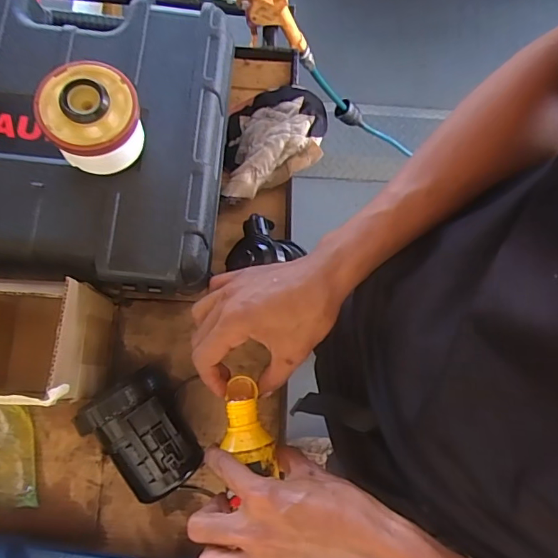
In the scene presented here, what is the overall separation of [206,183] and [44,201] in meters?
0.15

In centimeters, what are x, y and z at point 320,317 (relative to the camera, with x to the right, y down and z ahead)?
(3.5, 3.2, 39.4)

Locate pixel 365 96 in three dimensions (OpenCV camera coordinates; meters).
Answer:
(0.338, -0.716, 1.846)

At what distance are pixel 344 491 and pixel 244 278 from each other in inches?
7.40

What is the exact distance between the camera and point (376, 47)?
1.73 m

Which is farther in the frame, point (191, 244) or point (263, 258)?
point (263, 258)

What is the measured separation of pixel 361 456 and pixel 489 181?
259 millimetres

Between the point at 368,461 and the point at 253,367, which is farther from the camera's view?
the point at 253,367

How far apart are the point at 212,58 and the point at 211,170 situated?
0.12 m

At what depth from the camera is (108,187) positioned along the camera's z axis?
444 millimetres

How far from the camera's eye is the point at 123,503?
0.52m

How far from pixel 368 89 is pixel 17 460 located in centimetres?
174.5

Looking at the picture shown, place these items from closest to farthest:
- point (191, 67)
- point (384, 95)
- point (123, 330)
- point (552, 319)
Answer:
point (552, 319), point (191, 67), point (123, 330), point (384, 95)

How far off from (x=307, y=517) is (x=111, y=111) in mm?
357

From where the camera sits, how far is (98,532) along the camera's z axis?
508mm

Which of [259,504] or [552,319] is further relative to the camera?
[259,504]

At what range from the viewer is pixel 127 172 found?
1.460 ft

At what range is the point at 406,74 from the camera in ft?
5.89

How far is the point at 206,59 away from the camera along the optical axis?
47.7 cm

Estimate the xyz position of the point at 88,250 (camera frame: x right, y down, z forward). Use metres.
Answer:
(-0.176, -0.026, 0.435)

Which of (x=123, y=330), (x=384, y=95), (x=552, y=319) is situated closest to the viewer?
(x=552, y=319)

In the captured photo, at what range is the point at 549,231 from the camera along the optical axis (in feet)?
0.81

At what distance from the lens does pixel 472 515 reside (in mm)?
303
